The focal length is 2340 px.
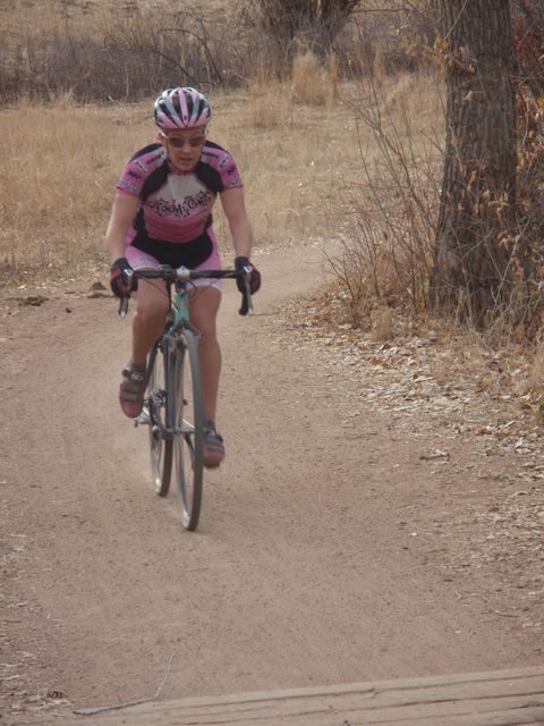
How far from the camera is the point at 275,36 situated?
135 ft

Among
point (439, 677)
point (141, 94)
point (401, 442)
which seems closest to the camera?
point (439, 677)

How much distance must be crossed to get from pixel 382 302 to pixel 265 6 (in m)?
25.8

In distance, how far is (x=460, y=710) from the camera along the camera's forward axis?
23.4ft

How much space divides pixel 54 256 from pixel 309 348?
6.86 meters

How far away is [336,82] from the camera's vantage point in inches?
1409

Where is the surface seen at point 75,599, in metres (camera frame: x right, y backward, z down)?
(-0.78, -9.24, 0.93)

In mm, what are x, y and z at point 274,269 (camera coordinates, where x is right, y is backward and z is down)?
(26, -21612, -865)

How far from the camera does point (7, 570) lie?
389 inches

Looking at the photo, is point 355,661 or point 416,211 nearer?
point 355,661

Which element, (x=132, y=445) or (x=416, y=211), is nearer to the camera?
(x=132, y=445)

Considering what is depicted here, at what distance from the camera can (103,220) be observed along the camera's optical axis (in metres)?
25.2

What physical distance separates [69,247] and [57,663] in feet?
49.5

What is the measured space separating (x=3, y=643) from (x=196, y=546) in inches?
68.7

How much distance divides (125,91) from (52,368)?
23277mm

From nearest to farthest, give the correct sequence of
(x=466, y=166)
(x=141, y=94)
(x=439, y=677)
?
(x=439, y=677)
(x=466, y=166)
(x=141, y=94)

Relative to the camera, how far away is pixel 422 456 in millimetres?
12146

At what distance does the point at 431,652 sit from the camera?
8.21 metres

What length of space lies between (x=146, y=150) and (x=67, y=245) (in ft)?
42.4

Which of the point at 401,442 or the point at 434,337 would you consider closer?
the point at 401,442

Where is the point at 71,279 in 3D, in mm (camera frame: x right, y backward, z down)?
(-1839, -21485, -766)

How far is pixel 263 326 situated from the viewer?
17798mm

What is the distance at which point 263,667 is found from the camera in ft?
26.4
